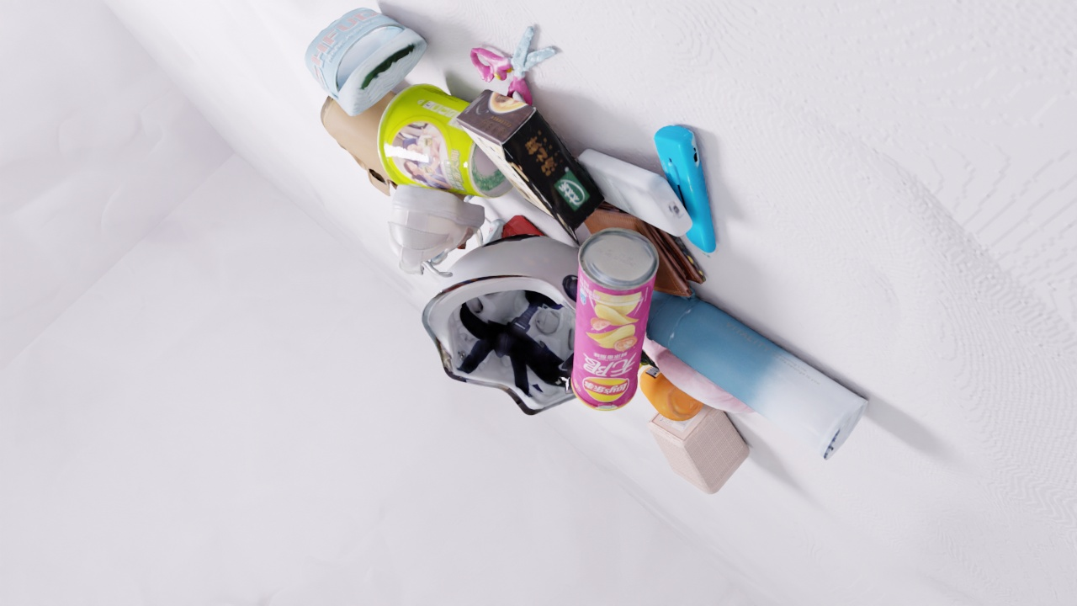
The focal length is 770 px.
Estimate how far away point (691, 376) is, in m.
0.806
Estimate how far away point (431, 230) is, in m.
0.800
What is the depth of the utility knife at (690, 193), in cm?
59.5
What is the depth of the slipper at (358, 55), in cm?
78.3
